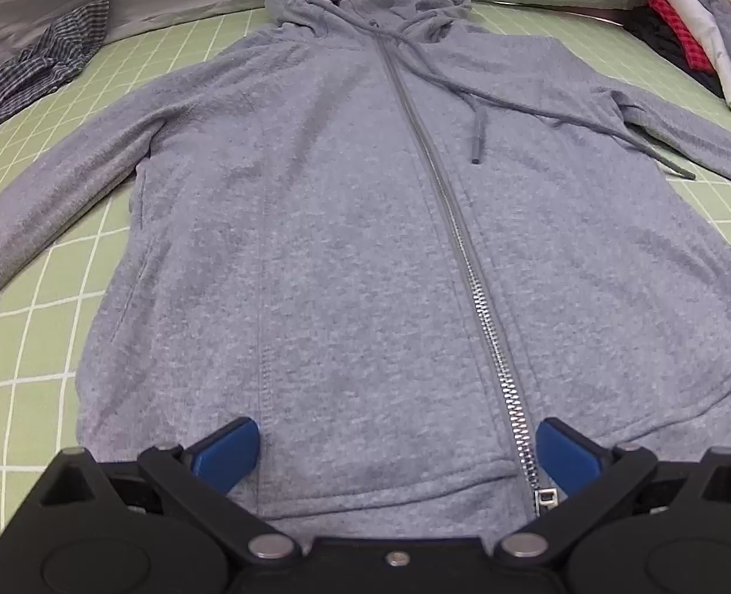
The spot at pixel 203,82 sits three hundred fifteen millimetres from the camera.
In camera coordinates, the spot at pixel 516,506 has a depth of one hundred thirty-four millimetres.
Of the pair the spot at pixel 572,155 and the spot at pixel 115,246, the one farther out is the spot at pixel 572,155.
The spot at pixel 491,228 lies at roughly two hundred twenty millimetres from the camera.
The distance from the camera to the spot at pixel 278,180 is two hundred thirty-eight millimetres.
The spot at pixel 183,89 appears at a camera distance of three hundred nine millimetres.
